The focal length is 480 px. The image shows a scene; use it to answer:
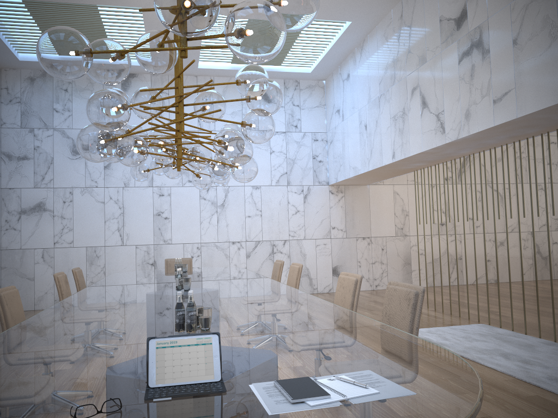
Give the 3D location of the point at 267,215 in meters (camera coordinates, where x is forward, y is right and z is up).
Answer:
(10.97, -0.27, -0.14)

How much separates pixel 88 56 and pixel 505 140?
5.49 metres

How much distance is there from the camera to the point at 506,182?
1235 cm

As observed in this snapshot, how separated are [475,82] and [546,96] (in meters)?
1.19

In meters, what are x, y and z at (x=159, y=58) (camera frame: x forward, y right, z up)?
(3.15, -0.78, 0.98)

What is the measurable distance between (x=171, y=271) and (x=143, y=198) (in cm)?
321

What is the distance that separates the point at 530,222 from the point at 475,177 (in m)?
6.55

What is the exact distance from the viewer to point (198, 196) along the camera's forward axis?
10668mm

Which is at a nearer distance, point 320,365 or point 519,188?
point 320,365

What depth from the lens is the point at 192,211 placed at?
34.9 ft

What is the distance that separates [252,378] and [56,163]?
31.8ft

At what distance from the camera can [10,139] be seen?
32.6 ft

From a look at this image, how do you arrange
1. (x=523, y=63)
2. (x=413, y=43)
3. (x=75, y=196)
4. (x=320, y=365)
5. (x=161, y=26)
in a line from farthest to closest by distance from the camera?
(x=75, y=196) → (x=161, y=26) → (x=413, y=43) → (x=523, y=63) → (x=320, y=365)

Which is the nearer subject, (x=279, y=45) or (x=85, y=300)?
(x=279, y=45)

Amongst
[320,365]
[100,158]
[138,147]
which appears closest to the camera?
[320,365]

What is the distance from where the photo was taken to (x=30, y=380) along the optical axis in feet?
5.74

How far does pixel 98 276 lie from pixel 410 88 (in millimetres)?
7190

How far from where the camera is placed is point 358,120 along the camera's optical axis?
31.1 feet

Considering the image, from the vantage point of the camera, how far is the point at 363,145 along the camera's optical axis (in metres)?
9.23

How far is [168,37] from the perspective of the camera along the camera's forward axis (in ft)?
10.4

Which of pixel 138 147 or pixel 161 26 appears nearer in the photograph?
pixel 138 147

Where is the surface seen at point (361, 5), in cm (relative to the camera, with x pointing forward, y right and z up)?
(777, 133, 327)

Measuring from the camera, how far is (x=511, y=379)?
427 cm
